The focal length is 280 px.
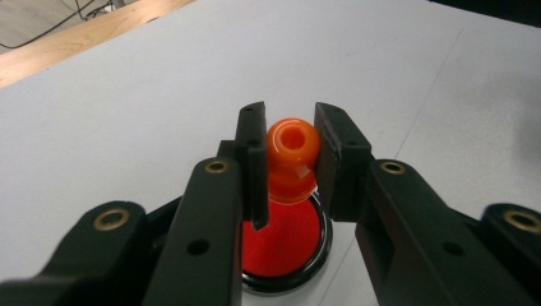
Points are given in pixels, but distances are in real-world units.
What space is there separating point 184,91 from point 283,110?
8.8cm

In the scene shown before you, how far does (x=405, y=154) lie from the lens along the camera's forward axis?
202 mm

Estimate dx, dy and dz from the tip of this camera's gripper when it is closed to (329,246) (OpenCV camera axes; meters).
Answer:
(0.027, 0.054, 0.038)

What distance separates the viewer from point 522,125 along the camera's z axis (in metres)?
0.227

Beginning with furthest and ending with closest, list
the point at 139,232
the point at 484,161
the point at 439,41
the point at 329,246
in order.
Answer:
the point at 439,41
the point at 484,161
the point at 329,246
the point at 139,232

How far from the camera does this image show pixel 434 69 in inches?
10.82

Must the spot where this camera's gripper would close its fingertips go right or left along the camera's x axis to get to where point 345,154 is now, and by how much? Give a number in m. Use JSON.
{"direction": "right", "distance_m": 0.017}

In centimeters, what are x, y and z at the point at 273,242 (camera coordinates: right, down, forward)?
(0.2, 4.7, 14.5)

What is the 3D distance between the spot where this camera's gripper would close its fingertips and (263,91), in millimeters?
143

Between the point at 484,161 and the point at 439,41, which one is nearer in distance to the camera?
the point at 484,161

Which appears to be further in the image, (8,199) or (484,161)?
(484,161)

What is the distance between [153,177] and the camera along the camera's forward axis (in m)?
0.181

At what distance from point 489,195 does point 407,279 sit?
17.4cm

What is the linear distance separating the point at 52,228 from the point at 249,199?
5.60 inches

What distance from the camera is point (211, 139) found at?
0.204 metres

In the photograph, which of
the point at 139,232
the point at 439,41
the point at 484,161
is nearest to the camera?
the point at 139,232

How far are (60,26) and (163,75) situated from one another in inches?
58.74

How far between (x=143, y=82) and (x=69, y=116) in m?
0.063

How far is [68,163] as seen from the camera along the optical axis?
0.185m

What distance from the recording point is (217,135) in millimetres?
206

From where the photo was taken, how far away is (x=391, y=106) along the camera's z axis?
0.774 feet

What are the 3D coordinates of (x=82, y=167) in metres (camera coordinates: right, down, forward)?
(-0.125, 0.010, 0.183)

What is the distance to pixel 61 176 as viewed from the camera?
178 mm

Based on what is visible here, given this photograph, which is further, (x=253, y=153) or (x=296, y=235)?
(x=296, y=235)

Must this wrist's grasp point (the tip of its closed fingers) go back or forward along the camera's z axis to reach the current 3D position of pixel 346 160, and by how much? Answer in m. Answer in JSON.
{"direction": "back", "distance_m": 0.028}

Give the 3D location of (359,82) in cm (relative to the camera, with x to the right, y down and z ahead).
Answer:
(8.2, -6.6, 25.6)

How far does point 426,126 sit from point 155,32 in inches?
11.17
